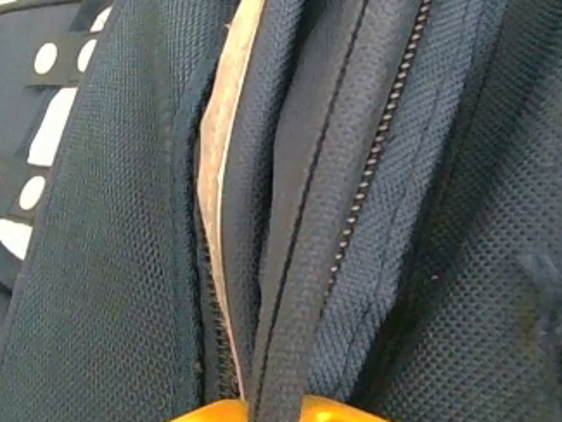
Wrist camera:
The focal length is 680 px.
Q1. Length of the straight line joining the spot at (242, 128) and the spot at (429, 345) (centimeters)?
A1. I get 4.0 centimeters.

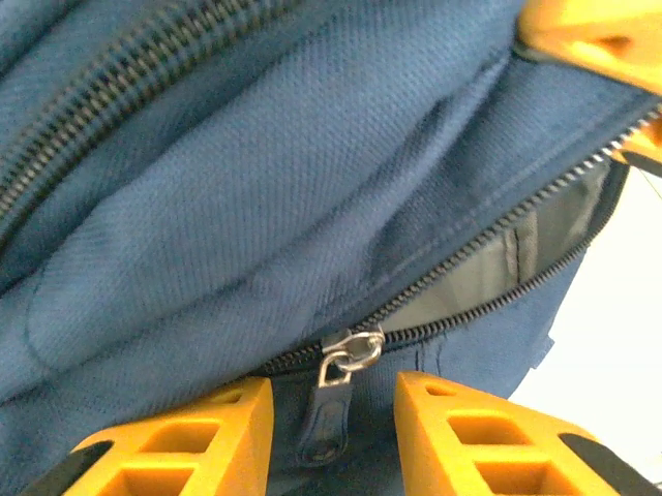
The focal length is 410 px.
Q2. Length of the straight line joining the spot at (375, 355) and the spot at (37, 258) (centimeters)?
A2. I get 6.6 centimeters.

